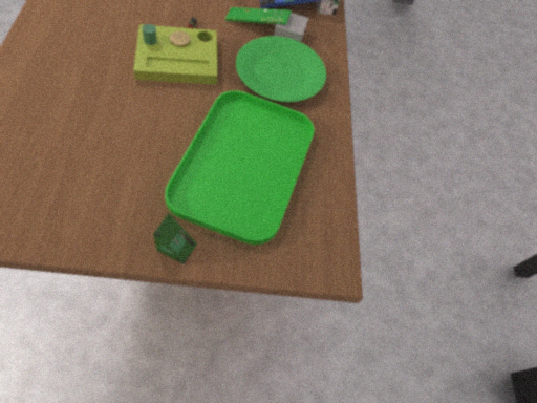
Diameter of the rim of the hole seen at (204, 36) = 0.035 m
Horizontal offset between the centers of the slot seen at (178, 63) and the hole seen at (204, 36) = 0.108 m
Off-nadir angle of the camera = 31°
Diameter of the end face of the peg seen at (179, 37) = 0.044 m
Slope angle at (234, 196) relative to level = 0°
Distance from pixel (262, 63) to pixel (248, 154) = 0.261 m
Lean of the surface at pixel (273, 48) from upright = 70°
